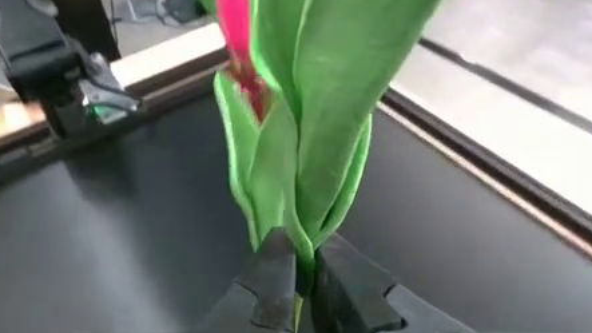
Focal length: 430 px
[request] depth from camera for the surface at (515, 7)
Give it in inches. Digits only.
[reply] 103.9
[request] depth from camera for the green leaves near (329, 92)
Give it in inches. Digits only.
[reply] 3.3
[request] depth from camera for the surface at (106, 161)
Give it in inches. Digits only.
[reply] 22.1
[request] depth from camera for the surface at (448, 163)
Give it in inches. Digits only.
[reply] 20.6
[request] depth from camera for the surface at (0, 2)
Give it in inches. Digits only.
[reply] 18.6
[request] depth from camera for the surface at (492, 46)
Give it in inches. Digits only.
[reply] 93.0
